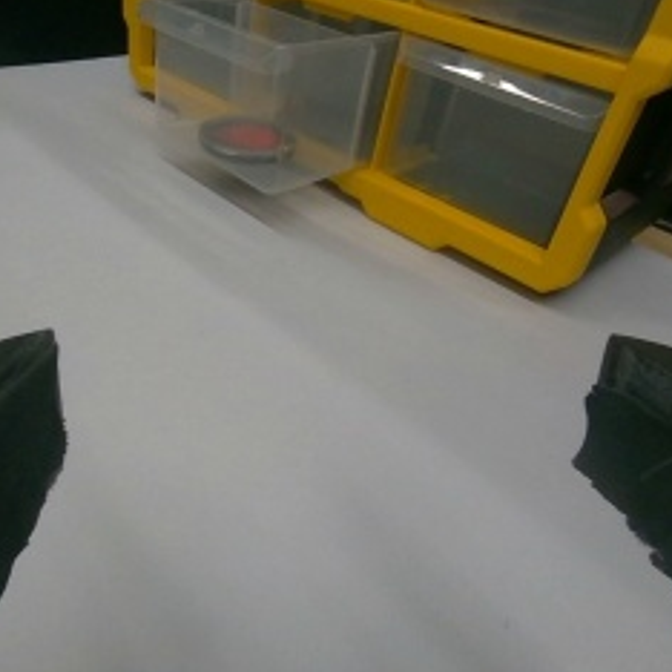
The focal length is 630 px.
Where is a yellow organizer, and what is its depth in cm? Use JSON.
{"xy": [452, 41], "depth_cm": 31.9}
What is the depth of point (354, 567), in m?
0.194
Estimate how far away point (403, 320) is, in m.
0.308
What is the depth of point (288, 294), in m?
0.314
